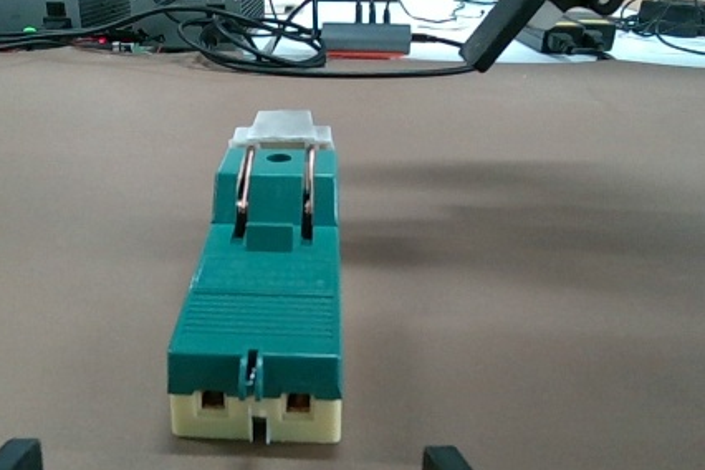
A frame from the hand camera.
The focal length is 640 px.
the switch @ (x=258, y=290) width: 1.7 in
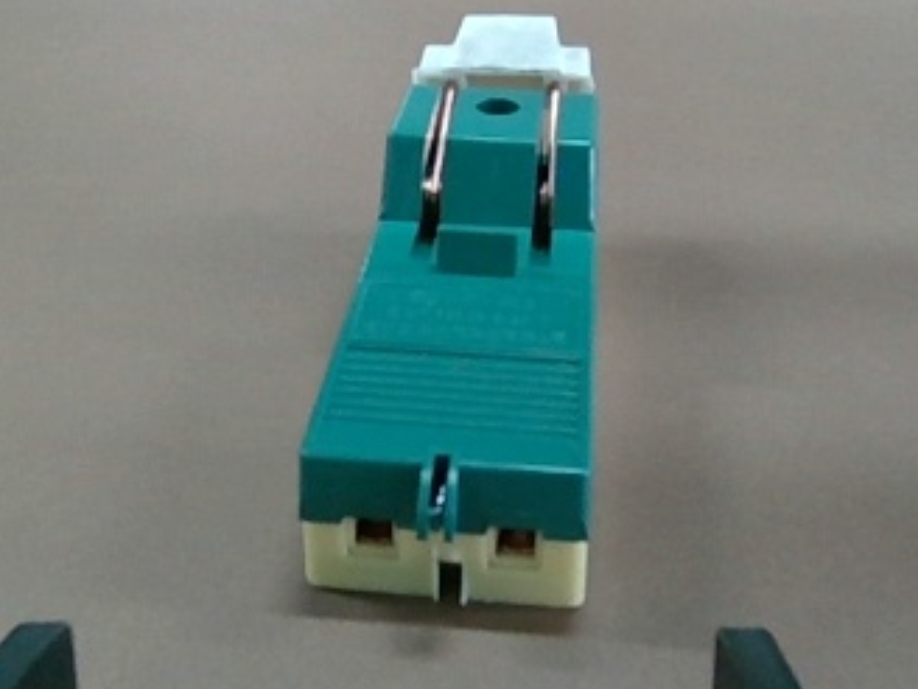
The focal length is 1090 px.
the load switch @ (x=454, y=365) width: 1.7 in
